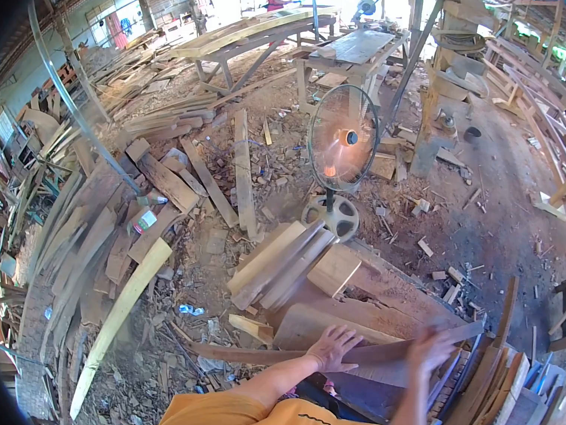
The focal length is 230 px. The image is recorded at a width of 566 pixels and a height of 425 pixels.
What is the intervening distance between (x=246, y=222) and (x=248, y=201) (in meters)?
0.179

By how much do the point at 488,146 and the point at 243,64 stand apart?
364.6 cm

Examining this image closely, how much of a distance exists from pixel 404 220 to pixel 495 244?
802mm

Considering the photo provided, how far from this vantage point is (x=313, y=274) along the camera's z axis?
69.3 centimetres

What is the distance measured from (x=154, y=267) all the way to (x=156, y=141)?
153.2 centimetres

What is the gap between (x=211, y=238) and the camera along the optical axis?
167.1 centimetres

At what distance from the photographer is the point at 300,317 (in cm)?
59.6

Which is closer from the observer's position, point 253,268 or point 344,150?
point 253,268

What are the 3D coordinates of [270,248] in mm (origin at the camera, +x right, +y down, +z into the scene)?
(-41, 120, 760)

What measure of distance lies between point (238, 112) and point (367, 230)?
1.789 meters

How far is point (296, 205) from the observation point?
168.1 centimetres

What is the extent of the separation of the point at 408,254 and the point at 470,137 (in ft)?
5.368

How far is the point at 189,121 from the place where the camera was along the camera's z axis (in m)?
2.260

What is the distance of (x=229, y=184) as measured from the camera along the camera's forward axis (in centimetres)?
191.9

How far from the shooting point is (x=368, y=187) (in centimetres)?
161.9

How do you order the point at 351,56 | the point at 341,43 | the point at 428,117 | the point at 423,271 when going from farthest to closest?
the point at 341,43
the point at 351,56
the point at 423,271
the point at 428,117

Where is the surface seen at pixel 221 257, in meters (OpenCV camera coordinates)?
(-0.442, 0.315, 1.584)

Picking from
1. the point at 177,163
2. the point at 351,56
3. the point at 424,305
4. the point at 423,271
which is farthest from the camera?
the point at 177,163

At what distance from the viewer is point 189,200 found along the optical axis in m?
1.788

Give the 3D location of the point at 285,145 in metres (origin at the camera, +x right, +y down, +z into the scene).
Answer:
(0.016, -0.585, 1.972)

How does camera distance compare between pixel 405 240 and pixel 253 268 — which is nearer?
pixel 253 268

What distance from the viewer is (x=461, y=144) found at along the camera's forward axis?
171.9cm
